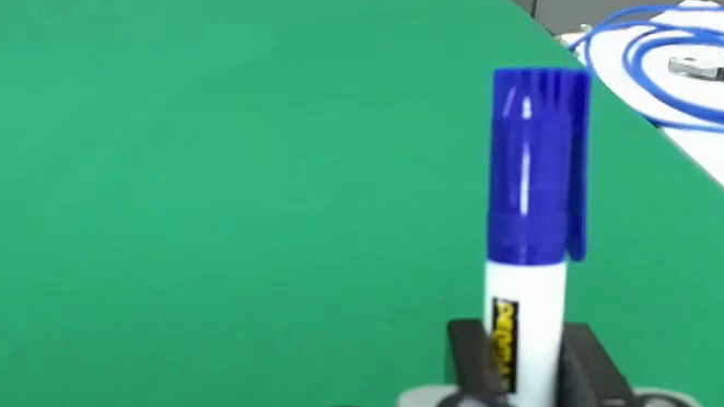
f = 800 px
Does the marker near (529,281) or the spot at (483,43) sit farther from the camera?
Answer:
The spot at (483,43) lies farther out.
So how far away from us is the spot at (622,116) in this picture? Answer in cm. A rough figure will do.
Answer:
62 centimeters, roughly.
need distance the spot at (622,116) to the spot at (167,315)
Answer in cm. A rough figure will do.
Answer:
Just about 39 centimeters.
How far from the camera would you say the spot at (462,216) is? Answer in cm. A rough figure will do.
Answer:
It's about 50 centimeters away.
